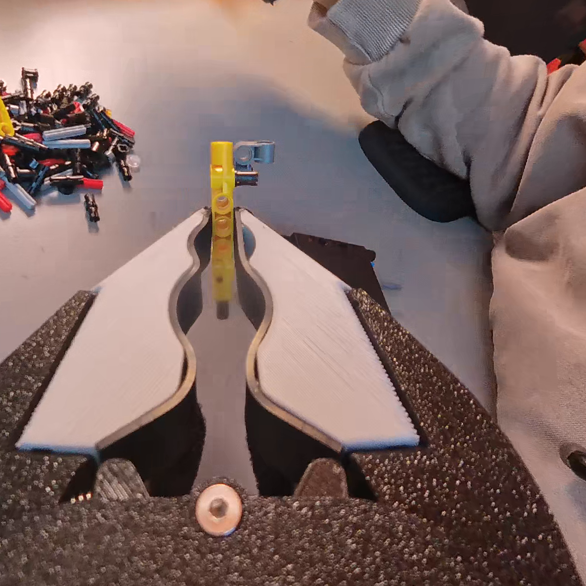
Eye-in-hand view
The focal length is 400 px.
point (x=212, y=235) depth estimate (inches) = 5
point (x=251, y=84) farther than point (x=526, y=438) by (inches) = 4
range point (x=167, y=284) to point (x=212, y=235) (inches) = 2
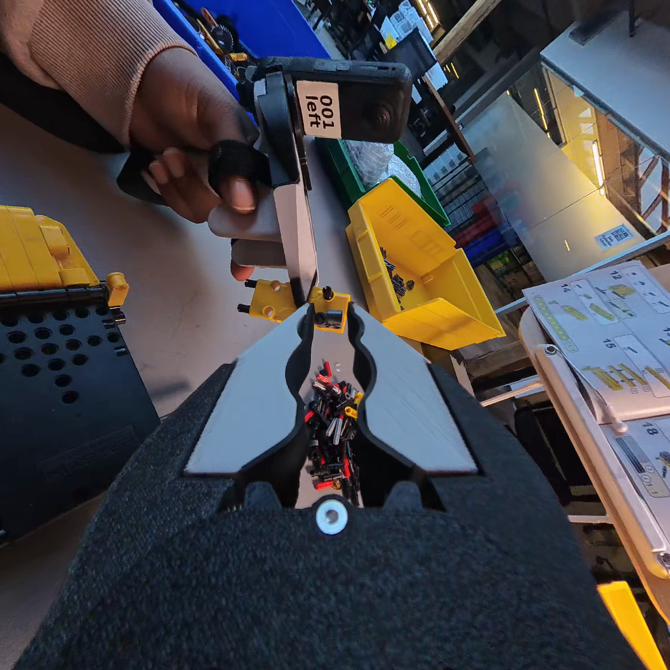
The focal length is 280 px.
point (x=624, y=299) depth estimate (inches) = 13
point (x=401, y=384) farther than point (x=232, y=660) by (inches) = 2
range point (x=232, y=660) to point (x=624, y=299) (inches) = 18
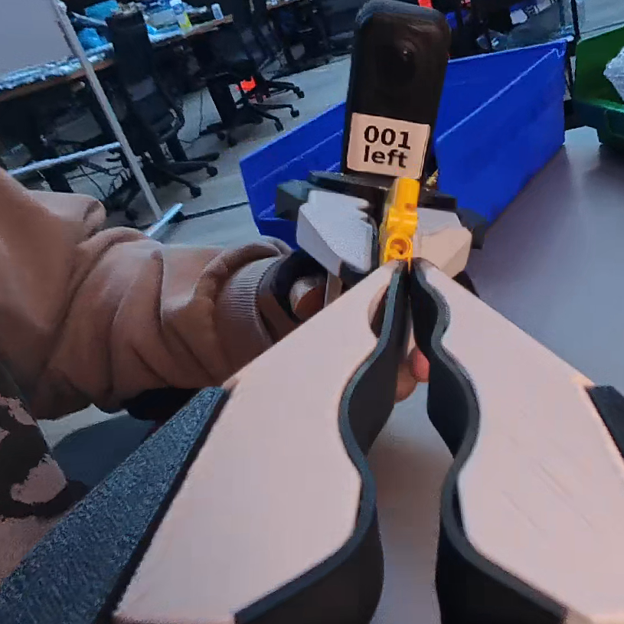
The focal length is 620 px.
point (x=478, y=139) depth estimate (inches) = 19
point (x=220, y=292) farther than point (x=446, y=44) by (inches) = 4
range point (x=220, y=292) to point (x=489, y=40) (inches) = 102
